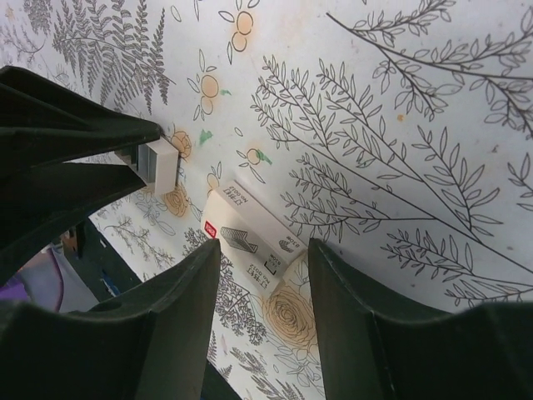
Question: Tell me the gap between the fingertips and the small white staple box at 258,245.
Answer: 0.5 centimetres.

